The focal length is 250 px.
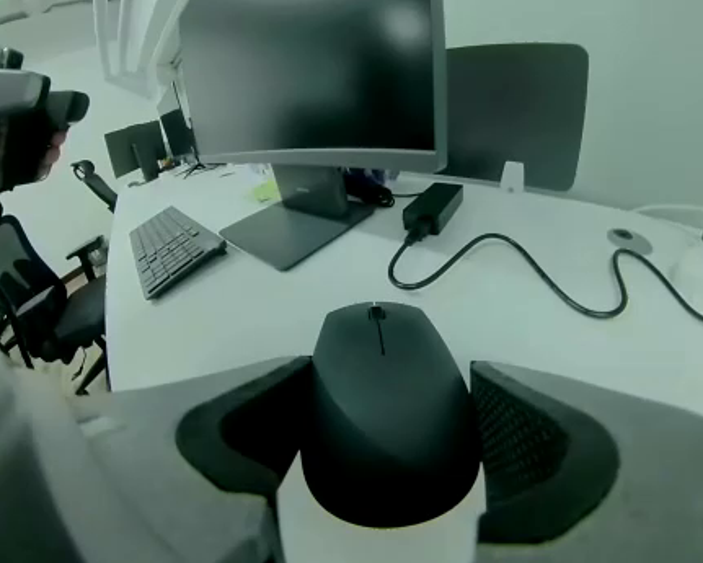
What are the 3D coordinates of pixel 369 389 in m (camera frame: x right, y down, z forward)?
(0.006, 0.044, 0.099)

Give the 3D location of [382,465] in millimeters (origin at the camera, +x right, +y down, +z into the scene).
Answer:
(9, 68, 82)

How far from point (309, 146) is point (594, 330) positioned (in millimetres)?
307

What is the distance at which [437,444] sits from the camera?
8.5 cm

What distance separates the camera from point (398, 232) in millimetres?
323

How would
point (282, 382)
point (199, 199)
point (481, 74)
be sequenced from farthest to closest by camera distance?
point (199, 199) → point (481, 74) → point (282, 382)

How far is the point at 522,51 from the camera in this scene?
0.21m

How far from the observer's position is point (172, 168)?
156.7cm

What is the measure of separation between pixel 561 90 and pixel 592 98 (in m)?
0.27

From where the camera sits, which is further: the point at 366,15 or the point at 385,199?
the point at 385,199

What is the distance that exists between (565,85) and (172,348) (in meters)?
0.59

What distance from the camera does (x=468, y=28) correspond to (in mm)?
378

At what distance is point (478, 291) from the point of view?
213 millimetres

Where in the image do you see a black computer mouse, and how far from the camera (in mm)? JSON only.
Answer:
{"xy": [387, 402], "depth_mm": 93}

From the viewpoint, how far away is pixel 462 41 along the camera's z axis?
1.336 ft

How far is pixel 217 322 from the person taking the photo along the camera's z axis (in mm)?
248

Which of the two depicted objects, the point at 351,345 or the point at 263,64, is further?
the point at 263,64

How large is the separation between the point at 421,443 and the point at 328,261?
0.23 meters
